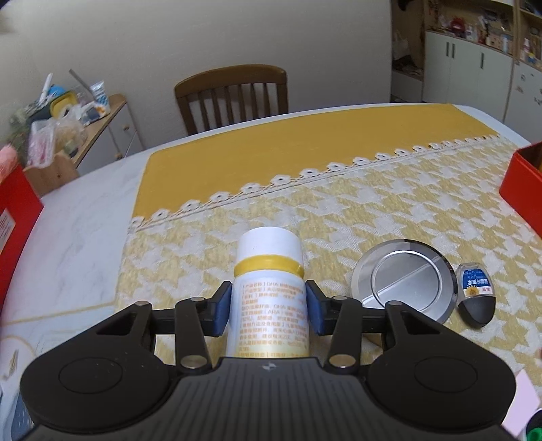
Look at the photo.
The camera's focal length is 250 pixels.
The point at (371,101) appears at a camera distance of 45 inches.
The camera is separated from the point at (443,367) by 2 inches.
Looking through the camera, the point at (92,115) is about 25 inches away.
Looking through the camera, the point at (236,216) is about 10 inches away.
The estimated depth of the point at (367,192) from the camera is 10 inches.
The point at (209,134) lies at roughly 16 inches from the camera.
